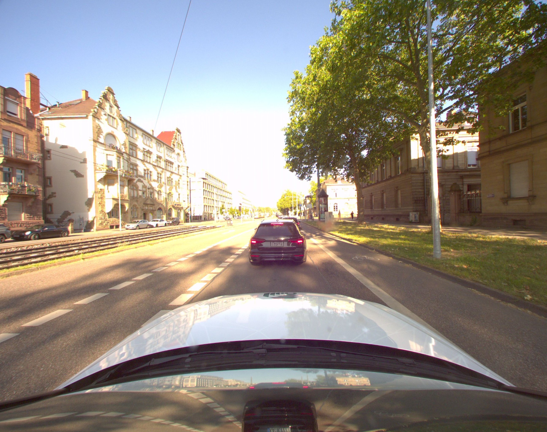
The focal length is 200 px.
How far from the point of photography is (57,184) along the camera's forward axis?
28652 mm

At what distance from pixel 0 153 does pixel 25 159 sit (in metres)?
2.16

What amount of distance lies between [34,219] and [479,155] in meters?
40.6

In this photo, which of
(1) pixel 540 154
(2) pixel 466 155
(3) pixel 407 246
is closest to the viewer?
(3) pixel 407 246

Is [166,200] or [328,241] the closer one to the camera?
[328,241]

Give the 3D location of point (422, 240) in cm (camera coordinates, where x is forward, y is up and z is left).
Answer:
(920, -113, -651)

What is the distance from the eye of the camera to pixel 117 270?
19.5 ft

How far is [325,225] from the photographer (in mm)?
24583

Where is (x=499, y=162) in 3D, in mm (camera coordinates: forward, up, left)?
(12922, 3260, -14015)

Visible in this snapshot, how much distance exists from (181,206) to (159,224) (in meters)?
17.8

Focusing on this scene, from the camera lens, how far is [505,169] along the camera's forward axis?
41.3ft

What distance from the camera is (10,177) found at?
73.0 feet

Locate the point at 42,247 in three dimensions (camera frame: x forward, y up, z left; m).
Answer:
(11.83, -1.88, 13.56)

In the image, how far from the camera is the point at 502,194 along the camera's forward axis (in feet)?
42.0

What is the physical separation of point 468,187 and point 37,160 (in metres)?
47.0

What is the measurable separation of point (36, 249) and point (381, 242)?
61.2ft

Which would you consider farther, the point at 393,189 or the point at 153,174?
the point at 153,174

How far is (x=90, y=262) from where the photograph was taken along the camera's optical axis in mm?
6938

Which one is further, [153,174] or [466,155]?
[153,174]

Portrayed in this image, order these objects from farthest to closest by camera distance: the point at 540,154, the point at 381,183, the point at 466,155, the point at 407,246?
the point at 381,183 > the point at 466,155 > the point at 540,154 > the point at 407,246

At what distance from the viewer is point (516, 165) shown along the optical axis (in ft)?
39.7

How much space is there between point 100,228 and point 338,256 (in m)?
35.2

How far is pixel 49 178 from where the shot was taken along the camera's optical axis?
28.7m
